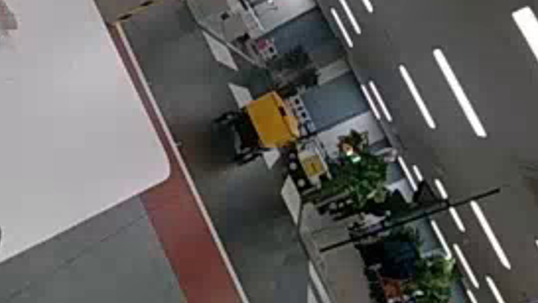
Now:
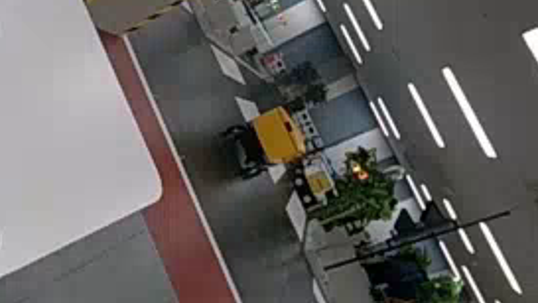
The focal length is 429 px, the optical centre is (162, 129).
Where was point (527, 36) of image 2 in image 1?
[516, 15]
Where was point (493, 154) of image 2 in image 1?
[483, 133]
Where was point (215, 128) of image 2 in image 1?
[210, 115]
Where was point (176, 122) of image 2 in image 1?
[171, 109]
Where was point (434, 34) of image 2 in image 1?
[425, 16]
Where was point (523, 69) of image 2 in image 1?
[512, 49]
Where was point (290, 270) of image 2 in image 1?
[287, 253]
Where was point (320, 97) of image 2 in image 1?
[312, 81]
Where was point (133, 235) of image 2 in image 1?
[132, 220]
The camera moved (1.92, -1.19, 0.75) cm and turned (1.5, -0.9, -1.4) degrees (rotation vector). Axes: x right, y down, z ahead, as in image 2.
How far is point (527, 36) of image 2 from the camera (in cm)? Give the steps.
Same point in image 1: (516, 15)
Lens distortion: small
Corrected for the turn = (516, 15) rotated by (-1.5, 0.9, 1.4) degrees = (528, 34)
Parallax in y = 34 - 36 = -2 px, too small to triangulate
Estimated depth ≈ 329.3 cm
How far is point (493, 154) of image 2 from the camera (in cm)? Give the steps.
Same point in image 1: (483, 133)
Lens distortion: small
Corrected for the turn = (483, 133) rotated by (-1.5, 0.9, 1.4) degrees = (494, 152)
Parallax in y = 152 - 154 = -2 px, too small to triangulate
Estimated depth ≈ 526.3 cm
